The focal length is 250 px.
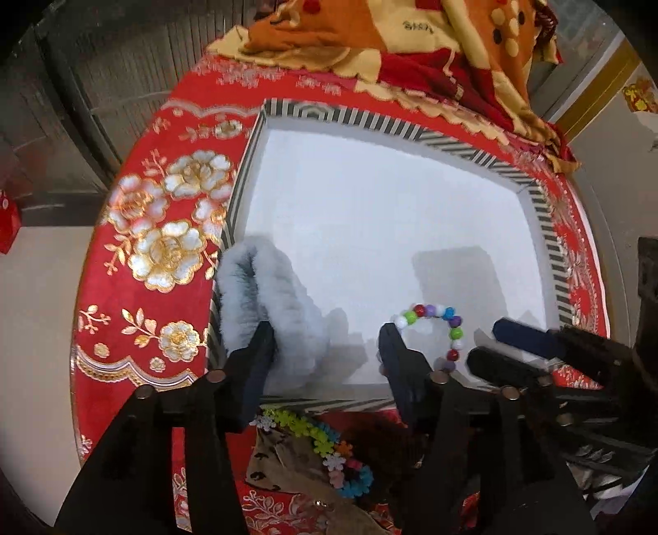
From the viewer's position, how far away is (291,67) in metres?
0.26

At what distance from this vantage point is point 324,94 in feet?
0.83

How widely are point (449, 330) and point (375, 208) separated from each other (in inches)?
4.56

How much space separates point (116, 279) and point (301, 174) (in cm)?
17.3

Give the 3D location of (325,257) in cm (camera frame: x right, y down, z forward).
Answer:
(0.0, -0.8, 18.1)

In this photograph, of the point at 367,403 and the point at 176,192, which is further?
the point at 176,192

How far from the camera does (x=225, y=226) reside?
138 mm

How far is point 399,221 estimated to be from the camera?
0.20 metres

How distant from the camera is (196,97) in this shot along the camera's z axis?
0.22 meters

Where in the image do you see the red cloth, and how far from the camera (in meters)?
(156,231), 0.166 meters

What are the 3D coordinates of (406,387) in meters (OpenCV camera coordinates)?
(0.028, 0.041, 0.077)

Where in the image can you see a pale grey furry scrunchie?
(284,305)

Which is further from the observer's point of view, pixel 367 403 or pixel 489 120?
pixel 489 120

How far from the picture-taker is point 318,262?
0.18 meters

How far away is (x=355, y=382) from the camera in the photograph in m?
0.16

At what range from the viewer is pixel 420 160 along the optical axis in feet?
0.77

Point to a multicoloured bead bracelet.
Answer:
[455,333]

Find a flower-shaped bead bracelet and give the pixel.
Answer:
(325,449)

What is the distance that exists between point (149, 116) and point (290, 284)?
2.964 ft

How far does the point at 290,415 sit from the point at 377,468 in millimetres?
66

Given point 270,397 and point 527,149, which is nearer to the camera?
point 270,397
